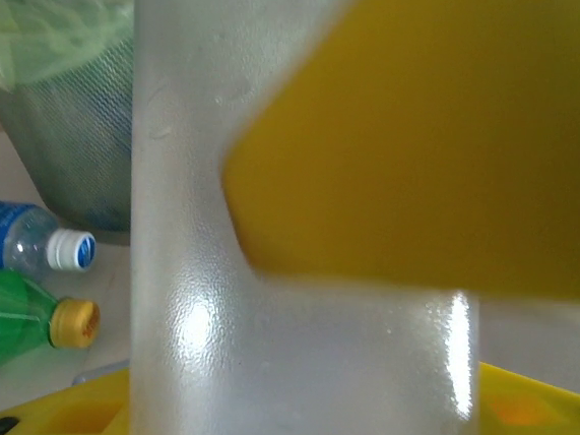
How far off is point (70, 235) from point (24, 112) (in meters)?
0.089

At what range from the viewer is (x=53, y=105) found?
0.258 m

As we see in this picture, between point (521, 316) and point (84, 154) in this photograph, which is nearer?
point (84, 154)

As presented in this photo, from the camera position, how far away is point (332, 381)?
0.152ft

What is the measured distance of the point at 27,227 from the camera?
0.288 m

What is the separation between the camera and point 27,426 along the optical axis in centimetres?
5.4

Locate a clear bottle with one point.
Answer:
(273, 368)

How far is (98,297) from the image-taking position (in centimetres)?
30.8

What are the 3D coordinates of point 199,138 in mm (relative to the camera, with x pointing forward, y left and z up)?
(53, 12, 10)

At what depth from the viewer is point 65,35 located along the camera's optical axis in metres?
0.218

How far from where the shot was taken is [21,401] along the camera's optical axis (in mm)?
244

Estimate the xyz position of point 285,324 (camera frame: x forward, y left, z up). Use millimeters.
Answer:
(47, 0, -13)

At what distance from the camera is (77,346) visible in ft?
0.818

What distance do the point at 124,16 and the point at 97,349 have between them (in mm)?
213

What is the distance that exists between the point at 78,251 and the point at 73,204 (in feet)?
0.164

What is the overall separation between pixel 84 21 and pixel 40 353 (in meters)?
0.213

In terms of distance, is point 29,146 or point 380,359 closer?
point 380,359

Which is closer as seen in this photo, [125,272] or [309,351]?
[309,351]
